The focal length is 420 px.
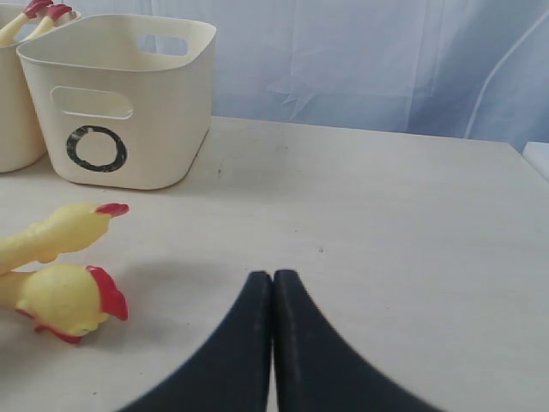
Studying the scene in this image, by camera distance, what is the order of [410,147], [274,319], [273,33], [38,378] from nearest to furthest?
1. [274,319]
2. [38,378]
3. [410,147]
4. [273,33]

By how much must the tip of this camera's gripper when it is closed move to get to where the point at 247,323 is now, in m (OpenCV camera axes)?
(-0.005, -0.004, -0.033)

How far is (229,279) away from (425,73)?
21.57 inches

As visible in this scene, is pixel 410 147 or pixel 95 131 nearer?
pixel 95 131

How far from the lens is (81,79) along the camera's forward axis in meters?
0.394

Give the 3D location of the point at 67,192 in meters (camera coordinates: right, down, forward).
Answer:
(-0.231, 0.005, 0.477)

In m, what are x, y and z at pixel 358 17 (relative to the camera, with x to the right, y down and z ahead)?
(0.141, -0.283, 0.706)

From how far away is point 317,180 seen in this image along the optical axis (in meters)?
0.542

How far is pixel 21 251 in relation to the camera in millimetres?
308

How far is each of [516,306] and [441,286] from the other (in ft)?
0.213

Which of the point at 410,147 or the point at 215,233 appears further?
the point at 410,147

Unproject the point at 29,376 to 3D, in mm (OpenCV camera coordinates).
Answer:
(-167, 129, 293)

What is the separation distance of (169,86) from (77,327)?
0.236m

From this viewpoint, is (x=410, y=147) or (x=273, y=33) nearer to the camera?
(x=410, y=147)

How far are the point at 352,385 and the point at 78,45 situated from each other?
580 millimetres

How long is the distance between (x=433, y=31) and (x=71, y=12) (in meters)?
0.553

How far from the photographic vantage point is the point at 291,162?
1.897 feet

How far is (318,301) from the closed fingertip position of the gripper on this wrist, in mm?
261

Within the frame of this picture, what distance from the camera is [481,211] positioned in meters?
0.511

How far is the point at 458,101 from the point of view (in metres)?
0.766

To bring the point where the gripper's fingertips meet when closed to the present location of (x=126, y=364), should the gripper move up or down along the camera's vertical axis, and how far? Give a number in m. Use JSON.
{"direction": "down", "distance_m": 0.095}

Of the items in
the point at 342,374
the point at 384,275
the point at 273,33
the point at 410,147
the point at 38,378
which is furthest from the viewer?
the point at 273,33

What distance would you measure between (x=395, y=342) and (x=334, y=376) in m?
0.301

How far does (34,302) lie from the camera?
0.983ft

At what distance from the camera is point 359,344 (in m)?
0.335

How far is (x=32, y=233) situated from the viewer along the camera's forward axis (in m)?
0.315

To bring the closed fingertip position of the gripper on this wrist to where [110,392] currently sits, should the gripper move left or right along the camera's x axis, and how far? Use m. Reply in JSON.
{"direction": "left", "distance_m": 0.109}
